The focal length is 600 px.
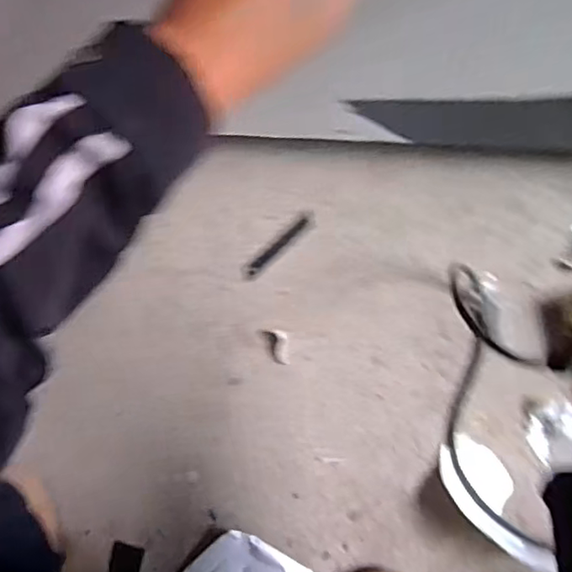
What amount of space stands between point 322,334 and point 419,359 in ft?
0.347

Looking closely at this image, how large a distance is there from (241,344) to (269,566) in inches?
9.52

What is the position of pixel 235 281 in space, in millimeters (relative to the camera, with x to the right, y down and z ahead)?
(-60, -2, 680)

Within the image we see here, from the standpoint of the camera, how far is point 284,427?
0.657 metres

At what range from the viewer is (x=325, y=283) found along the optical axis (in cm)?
69.3

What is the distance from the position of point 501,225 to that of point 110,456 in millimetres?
495

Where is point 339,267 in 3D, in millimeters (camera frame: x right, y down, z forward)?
(54, -16, 698)

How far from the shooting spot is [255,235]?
690 mm

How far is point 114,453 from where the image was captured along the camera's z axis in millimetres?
629

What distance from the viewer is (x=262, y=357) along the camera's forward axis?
666mm

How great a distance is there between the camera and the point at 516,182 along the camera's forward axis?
0.729 meters

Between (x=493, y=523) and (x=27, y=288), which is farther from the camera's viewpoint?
(x=493, y=523)

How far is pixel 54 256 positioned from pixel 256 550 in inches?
18.67

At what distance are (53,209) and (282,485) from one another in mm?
475

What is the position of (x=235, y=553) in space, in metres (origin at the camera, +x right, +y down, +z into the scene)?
(-0.053, 0.289, 0.616)

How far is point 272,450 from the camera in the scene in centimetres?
65.0

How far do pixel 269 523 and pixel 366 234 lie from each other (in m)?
0.336

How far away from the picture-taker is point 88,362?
2.090ft

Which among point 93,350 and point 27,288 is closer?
point 27,288

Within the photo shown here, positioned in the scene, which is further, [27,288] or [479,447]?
[479,447]

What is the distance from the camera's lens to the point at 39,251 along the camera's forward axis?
0.831ft
